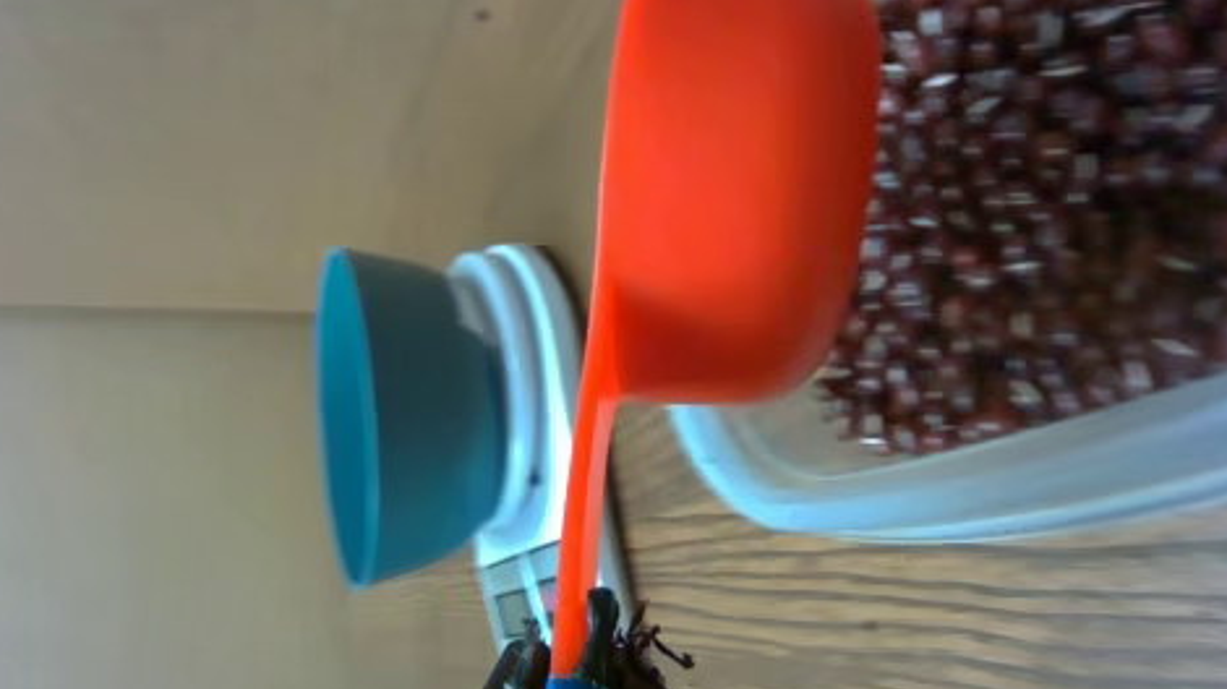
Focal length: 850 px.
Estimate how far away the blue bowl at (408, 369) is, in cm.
38.7
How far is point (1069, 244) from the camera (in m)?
0.145
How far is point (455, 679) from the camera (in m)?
0.637
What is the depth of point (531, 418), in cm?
38.3
